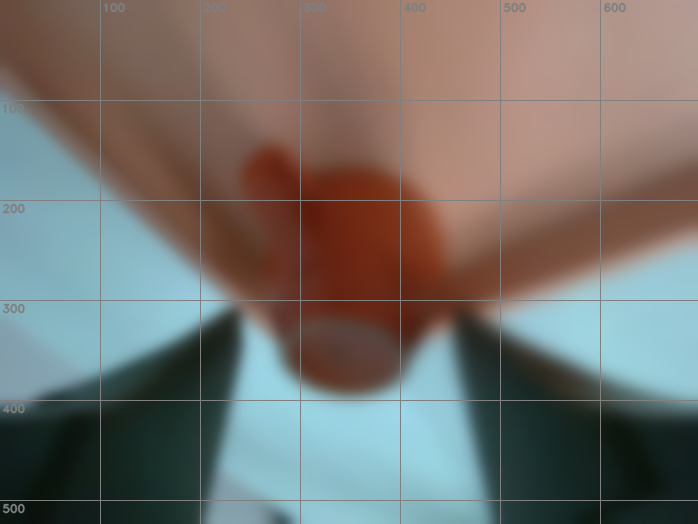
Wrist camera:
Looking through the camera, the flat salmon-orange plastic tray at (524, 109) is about 12.7 centimetres away.
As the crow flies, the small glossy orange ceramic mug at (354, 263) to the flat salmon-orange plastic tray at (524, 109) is 7.0 centimetres.
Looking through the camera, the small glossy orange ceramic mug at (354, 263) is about 12.2 centimetres away.
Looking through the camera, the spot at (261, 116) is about 13.7 centimetres away.
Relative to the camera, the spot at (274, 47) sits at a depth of 12.3 centimetres.
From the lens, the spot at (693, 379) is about 22.0 centimetres away.
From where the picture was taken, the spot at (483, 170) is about 14.1 centimetres away.
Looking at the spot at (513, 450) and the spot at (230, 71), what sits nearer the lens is the spot at (513, 450).
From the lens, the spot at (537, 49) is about 11.6 centimetres away.
